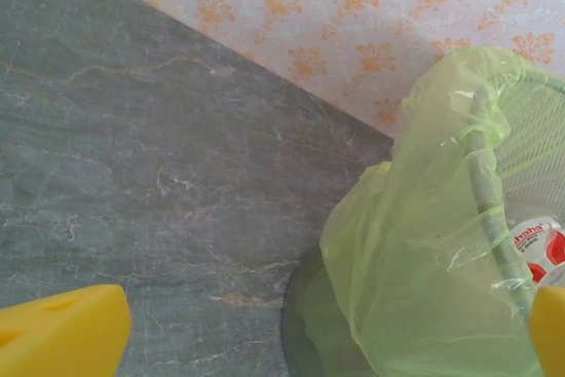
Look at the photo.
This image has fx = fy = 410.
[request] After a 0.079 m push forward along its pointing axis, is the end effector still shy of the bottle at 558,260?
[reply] yes
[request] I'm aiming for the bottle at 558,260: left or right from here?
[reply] right
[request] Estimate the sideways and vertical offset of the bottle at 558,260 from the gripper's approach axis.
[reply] 0.165 m right, 0.121 m down
